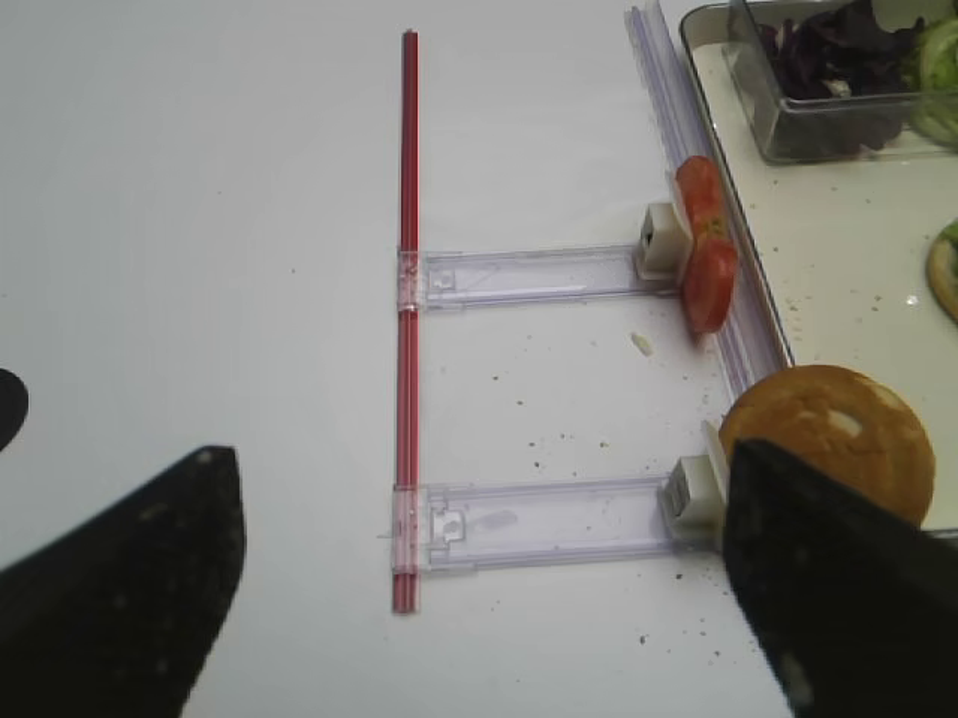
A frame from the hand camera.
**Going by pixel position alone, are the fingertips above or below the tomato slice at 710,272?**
below

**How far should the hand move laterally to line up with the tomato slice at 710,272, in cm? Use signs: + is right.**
+11.1

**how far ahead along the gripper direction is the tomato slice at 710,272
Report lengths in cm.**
23.2

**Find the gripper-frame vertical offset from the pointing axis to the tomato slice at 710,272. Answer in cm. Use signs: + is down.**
+3.5

